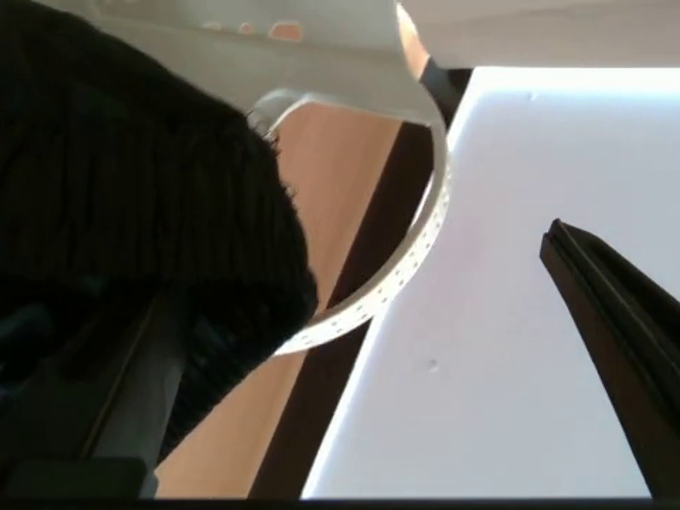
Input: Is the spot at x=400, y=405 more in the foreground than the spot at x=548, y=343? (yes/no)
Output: no
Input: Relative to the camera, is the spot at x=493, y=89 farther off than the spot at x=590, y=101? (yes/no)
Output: yes
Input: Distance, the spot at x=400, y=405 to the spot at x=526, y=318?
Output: 21 cm
